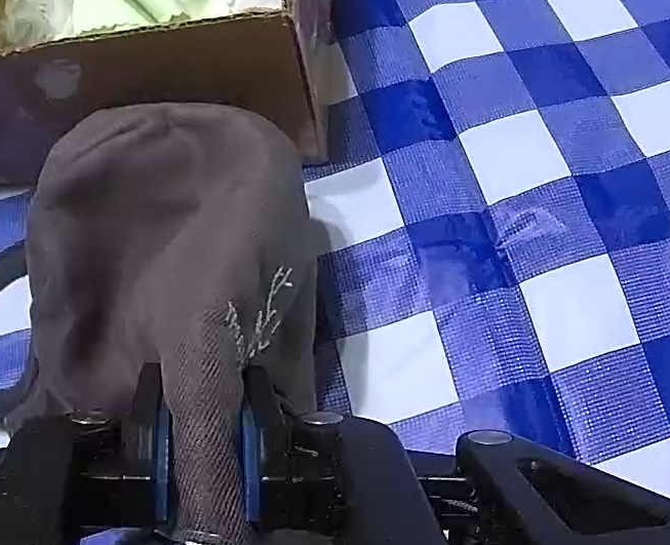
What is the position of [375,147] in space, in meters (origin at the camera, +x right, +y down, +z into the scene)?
(0.013, -0.040, 0.243)

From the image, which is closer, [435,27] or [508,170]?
[508,170]

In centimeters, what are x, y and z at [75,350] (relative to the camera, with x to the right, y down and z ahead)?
(-5.3, 1.7, 15.0)

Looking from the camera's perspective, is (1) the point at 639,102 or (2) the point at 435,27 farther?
(2) the point at 435,27

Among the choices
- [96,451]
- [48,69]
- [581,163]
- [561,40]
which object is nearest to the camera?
[96,451]

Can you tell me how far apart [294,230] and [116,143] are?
4.5 centimetres

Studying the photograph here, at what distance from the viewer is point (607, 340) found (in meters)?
0.203

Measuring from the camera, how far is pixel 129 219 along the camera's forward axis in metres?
0.162

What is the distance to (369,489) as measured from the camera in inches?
3.22

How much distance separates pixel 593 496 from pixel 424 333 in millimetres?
130

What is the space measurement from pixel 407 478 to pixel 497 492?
0.034 feet

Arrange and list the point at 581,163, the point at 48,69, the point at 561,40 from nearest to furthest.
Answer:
the point at 48,69 → the point at 581,163 → the point at 561,40

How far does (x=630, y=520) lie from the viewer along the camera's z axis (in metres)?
0.076

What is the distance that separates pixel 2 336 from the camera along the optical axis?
22.6 cm

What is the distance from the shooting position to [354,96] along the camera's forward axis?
0.254 meters

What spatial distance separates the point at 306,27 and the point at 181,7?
0.208 feet

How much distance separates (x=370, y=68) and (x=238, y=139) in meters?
0.111

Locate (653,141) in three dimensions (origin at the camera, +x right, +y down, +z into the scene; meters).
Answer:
(0.104, -0.040, 0.231)

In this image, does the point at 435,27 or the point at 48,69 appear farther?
the point at 435,27

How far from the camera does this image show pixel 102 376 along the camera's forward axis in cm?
14.6

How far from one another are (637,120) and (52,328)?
0.189 meters

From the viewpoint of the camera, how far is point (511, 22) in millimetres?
261

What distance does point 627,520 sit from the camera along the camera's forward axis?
7.7 centimetres
